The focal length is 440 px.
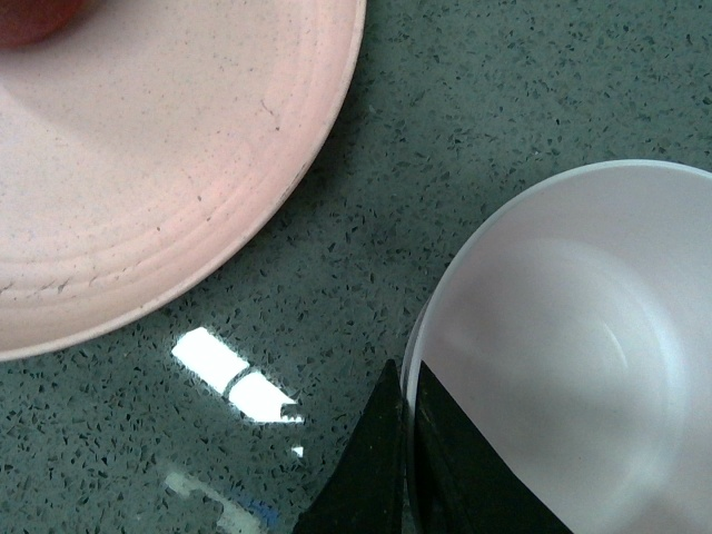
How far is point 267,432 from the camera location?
137 mm

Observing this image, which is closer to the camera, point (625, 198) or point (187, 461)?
point (625, 198)

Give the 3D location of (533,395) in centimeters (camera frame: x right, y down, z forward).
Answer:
(5.6, 3.9, 13.9)

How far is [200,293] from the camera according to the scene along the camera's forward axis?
14.3 centimetres

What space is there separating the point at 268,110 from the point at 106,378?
0.101 metres

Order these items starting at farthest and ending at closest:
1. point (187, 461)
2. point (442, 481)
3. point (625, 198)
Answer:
point (187, 461) > point (625, 198) > point (442, 481)

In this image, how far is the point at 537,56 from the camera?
6.24 inches

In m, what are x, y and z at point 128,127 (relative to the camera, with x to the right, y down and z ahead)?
(-0.076, -0.048, 0.146)

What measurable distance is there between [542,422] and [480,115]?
0.105 metres

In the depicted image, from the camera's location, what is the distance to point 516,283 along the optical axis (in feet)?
0.450

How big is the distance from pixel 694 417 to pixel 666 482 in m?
0.021

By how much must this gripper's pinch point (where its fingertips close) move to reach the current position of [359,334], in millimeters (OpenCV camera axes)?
(-7, -3, 42)

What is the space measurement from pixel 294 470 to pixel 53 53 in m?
0.159

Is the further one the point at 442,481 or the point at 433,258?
the point at 433,258

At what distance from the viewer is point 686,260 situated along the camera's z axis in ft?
0.402

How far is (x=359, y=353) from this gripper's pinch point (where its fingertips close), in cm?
4.2

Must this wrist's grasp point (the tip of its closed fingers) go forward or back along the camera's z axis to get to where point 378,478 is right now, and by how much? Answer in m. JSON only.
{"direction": "back", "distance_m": 0.035}

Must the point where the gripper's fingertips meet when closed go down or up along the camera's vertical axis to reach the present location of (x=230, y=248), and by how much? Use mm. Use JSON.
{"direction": "up", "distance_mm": 29}

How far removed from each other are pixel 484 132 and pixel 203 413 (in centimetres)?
13.2

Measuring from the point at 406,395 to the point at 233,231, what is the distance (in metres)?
0.067

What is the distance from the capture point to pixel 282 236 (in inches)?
5.78

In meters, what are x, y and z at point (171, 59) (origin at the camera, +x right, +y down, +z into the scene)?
(-0.063, -0.073, 0.150)

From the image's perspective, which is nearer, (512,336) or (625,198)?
(625,198)

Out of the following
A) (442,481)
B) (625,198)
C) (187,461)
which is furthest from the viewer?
(187,461)

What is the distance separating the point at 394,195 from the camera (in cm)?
14.9

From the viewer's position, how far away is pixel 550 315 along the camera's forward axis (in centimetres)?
14.0

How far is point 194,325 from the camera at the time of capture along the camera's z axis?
0.142 meters
